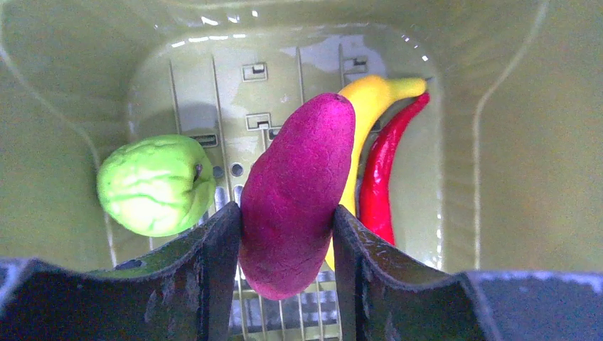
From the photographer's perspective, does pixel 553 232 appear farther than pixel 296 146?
Yes

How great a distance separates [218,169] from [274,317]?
5.23 inches

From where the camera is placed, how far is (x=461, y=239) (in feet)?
0.759

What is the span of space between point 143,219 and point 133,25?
116mm

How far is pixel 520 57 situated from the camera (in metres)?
0.159

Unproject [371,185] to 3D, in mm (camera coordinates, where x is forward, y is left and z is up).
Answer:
(226, -52, -9)

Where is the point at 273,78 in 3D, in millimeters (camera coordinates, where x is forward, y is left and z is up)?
(232, 21, 71)

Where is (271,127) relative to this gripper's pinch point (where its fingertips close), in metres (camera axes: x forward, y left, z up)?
(0.088, 0.017, 0.052)

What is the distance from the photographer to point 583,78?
13.0 centimetres

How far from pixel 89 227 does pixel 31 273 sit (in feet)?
0.599

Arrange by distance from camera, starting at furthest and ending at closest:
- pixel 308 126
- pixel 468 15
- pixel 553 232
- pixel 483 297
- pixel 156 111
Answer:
1. pixel 156 111
2. pixel 468 15
3. pixel 553 232
4. pixel 308 126
5. pixel 483 297

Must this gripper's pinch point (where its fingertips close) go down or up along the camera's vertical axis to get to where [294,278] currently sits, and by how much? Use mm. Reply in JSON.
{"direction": "down", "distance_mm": 32}

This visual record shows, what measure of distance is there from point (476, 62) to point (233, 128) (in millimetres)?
172

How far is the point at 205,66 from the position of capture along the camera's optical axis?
22.7 centimetres

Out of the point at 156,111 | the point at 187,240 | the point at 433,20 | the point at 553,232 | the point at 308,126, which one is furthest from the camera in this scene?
the point at 156,111

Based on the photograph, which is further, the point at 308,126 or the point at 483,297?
the point at 308,126

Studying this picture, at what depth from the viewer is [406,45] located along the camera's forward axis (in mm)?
232

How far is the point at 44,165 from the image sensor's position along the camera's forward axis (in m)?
0.158

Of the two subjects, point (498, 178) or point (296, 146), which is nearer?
point (296, 146)

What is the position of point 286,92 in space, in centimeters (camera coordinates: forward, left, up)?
(23.4, 1.1, 6.1)

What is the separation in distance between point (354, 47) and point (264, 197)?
0.158m

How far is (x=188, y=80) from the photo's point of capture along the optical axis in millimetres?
228

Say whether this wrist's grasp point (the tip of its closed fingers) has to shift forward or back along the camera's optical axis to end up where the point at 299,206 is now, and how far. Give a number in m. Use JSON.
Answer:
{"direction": "back", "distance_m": 0.026}

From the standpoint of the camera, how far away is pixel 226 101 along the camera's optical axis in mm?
233

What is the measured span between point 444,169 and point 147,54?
0.240 metres

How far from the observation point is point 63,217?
6.62 inches

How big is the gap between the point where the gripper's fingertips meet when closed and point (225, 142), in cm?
11.0
